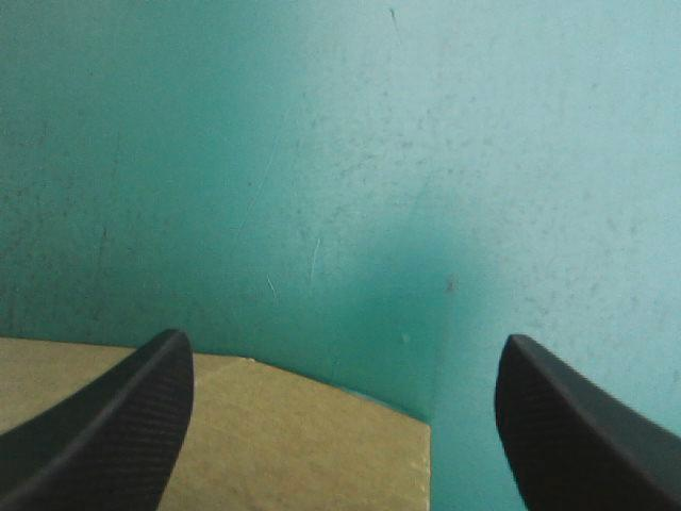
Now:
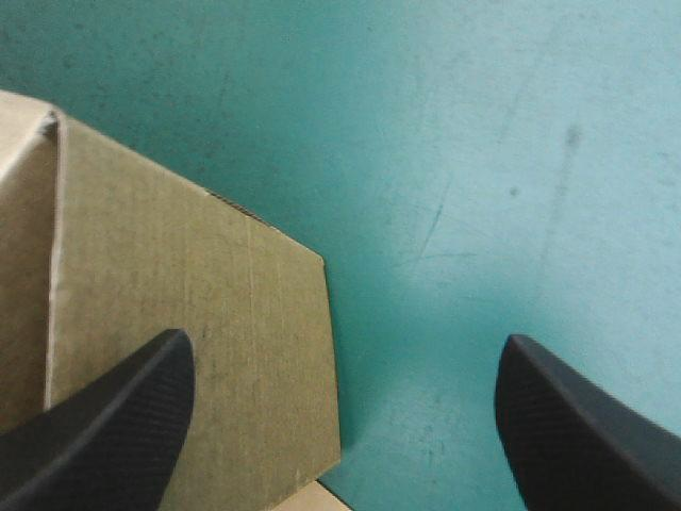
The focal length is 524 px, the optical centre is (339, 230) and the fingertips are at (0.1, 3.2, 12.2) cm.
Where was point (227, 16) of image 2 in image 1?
[96, 171]
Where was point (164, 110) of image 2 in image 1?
[40, 271]
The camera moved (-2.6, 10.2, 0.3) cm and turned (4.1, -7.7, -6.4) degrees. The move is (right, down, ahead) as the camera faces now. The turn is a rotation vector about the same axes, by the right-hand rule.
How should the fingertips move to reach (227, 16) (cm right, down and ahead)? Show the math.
Same point in image 1: (96, 171)
Lens distortion: small
Corrected for the turn = (96, 171) rotated by (-4.1, 7.7, 6.4) degrees = (184, 189)
Disparity in y = 189 − 16 = 173 px
Pixels from centre = 189 − 230 = -41 px
Depth = (focal length × move down − pixels from centre × move ahead) ÷ disparity = (524 × 10.2 − (-41) × 0.3) ÷ 173 = (5344.8 − (-12.3)) ÷ 173 = 5357.1 ÷ 173 = 31.0 cm
Right of the camera ≈ -6.5 cm
Down from the camera ≈ -12.5 cm
Offset = (right, down, depth) − fingertips = (-6.5, -12.5, 31.0) − (0.1, 3.2, 12.2) = (-6.6, -15.7, 18.8) cm
Between the fingers? no
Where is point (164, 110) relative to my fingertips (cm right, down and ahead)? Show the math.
Same point in image 1: (40, 271)
Lens distortion: small
Corrected for the turn = (40, 271) rotated by (-4.1, 7.7, 6.4) degrees = (121, 277)
Disparity in y = 277 − 110 = 167 px
Pixels from centre = 277 − 230 = 47 px
Depth = (focal length × move down − pixels from centre × move ahead) ÷ disparity = (524 × 10.2 − 47 × 0.3) ÷ 167 = (5344.8 − 14.1) ÷ 167 = 5330.7 ÷ 167 = 31.9 cm
Right of the camera = (x − centre x) × depth ÷ focal length = (164 − 339) × 31.9 ÷ 524 = -10.7 cm
Down from the camera = (y − centre y) × depth ÷ focal length = (110 − 230) × 31.9 ÷ 524 = -7.3 cm
Offset = (right, down, depth) − fingertips = (-10.7, -7.3, 31.9) − (0.1, 3.2, 12.2) = (-10.8, -10.5, 19.7) cm
Between the fingers? no
